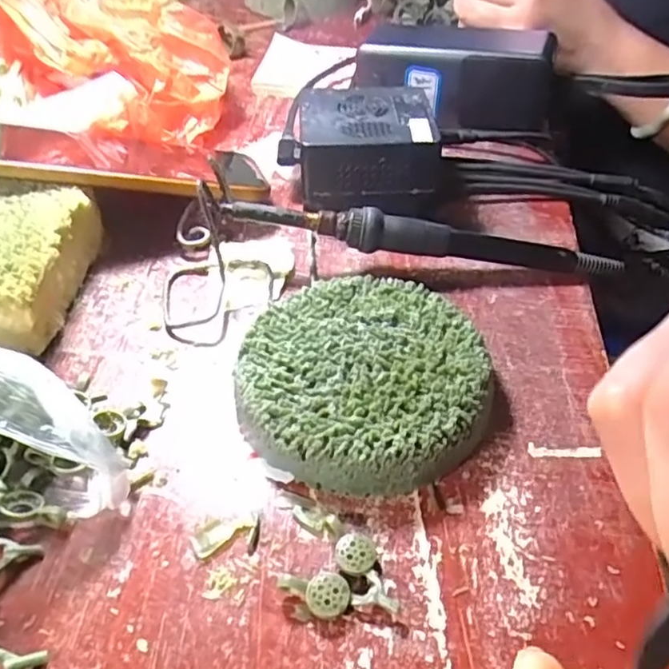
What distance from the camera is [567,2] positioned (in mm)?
458

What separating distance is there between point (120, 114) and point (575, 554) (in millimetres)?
339

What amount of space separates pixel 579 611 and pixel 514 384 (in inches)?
3.87

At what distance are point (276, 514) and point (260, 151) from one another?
266 millimetres

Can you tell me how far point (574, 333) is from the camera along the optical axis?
0.290 meters

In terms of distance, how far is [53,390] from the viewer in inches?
8.75

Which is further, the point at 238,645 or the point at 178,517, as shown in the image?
the point at 178,517

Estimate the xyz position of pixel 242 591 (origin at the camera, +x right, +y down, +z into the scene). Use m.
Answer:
(-0.030, 0.085, 0.206)

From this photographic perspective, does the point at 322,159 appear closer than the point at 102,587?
No

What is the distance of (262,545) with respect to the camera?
0.217 metres

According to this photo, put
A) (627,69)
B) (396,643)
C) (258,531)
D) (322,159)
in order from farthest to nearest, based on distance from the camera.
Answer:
1. (627,69)
2. (322,159)
3. (258,531)
4. (396,643)

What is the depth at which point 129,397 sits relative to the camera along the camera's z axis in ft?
0.871

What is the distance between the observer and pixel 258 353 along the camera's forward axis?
0.253m

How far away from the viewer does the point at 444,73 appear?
1.327ft

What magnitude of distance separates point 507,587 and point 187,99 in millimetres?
360

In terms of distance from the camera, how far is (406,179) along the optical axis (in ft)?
1.115

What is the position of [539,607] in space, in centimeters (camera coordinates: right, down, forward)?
(6.7, 8.9, 19.9)

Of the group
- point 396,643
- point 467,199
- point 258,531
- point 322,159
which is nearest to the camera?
point 396,643

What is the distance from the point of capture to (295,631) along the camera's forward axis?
19.6cm

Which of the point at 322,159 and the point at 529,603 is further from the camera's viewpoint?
the point at 322,159

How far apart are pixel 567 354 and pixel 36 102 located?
366mm

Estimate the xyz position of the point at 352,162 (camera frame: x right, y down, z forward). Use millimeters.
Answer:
(10, -93, 331)

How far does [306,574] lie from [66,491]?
94mm
